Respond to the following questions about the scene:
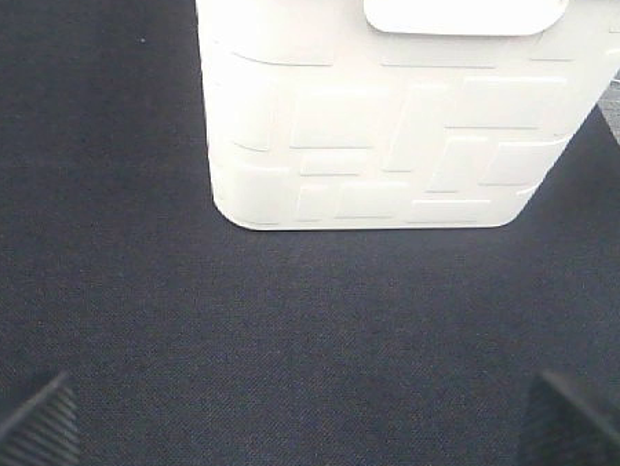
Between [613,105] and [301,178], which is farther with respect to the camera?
[613,105]

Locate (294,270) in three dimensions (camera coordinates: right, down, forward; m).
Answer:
(-0.010, 0.023, 0.420)

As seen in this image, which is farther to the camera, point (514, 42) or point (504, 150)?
point (504, 150)

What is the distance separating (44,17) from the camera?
53.7 cm

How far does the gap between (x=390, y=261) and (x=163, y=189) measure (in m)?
0.153

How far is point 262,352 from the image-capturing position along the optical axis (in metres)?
0.383

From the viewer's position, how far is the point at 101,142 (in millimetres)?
464

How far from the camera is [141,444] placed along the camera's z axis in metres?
0.343

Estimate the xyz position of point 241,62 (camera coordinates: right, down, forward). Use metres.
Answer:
(-0.032, -0.080, 0.326)

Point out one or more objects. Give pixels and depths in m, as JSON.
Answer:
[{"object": "white bin", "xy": [412, 87], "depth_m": 0.347}]

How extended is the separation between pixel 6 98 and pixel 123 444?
0.878 ft

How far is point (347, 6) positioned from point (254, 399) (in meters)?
0.203

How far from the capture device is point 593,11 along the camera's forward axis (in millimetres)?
323

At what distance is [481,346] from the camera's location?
1.326ft

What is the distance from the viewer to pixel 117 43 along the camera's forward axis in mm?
529

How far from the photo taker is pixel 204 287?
404 mm

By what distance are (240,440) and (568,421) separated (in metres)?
0.266

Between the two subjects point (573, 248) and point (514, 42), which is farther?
point (573, 248)
